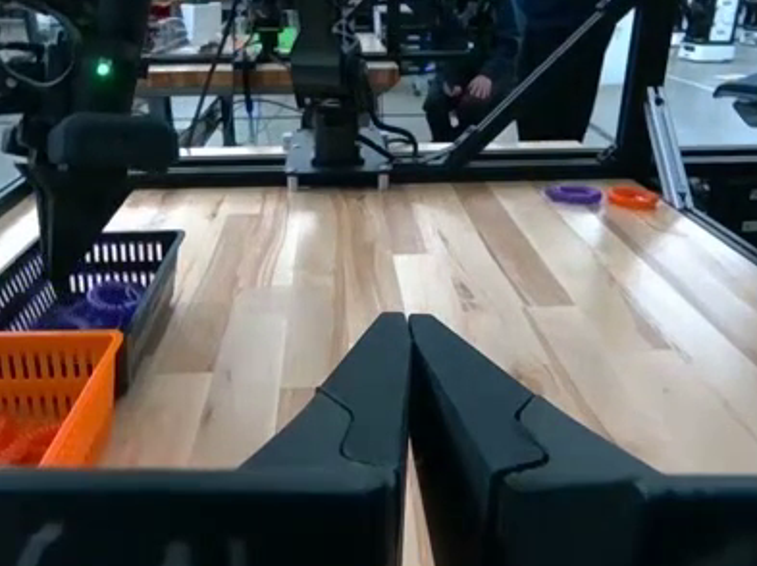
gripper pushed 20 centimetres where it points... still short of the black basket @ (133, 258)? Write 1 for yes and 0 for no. 1
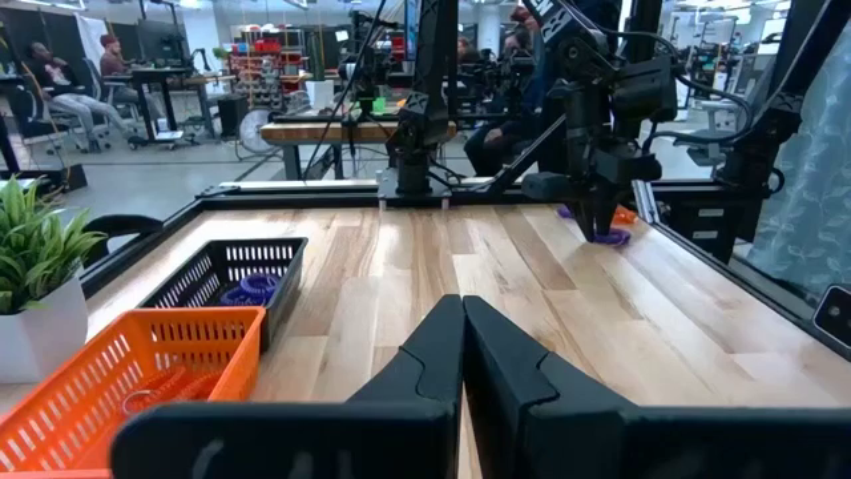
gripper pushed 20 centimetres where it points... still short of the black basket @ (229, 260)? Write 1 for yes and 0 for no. 1
